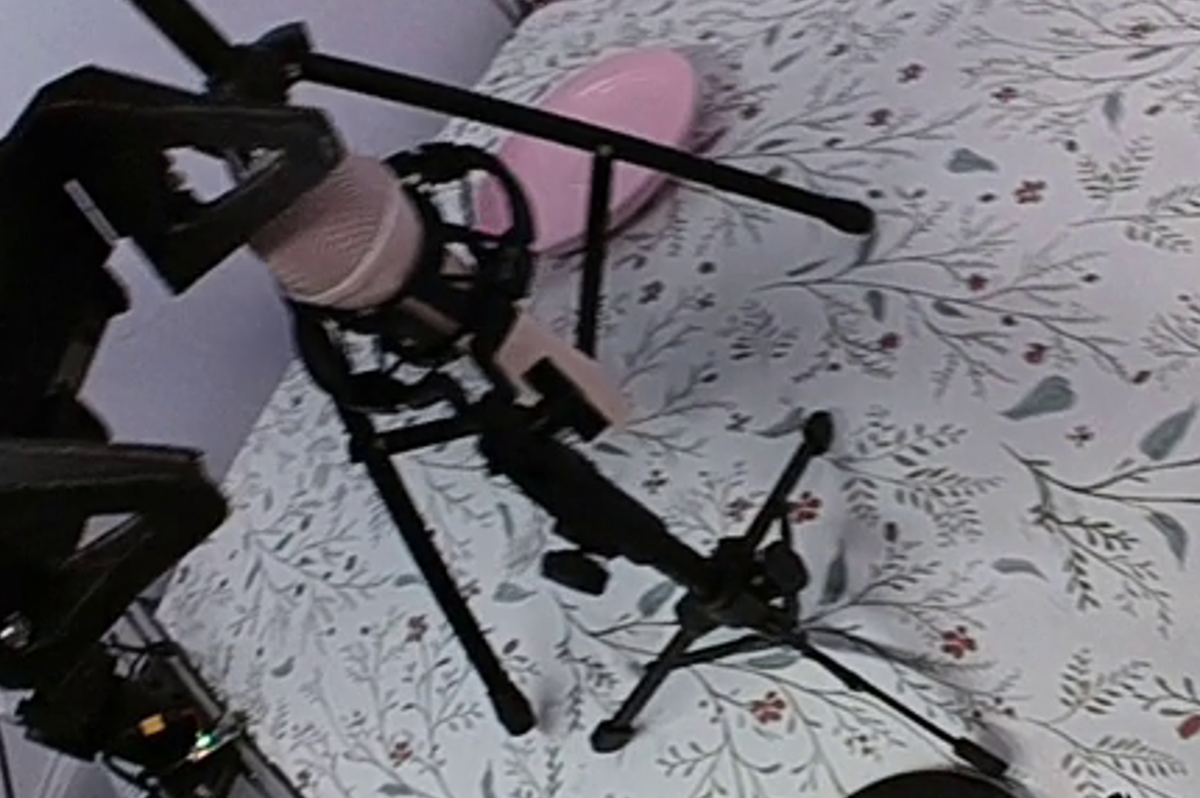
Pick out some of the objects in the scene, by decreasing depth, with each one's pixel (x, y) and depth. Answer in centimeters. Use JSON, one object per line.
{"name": "pink plate", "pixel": [648, 93], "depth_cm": 68.7}
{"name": "black round base", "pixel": [606, 738], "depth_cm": 41.2}

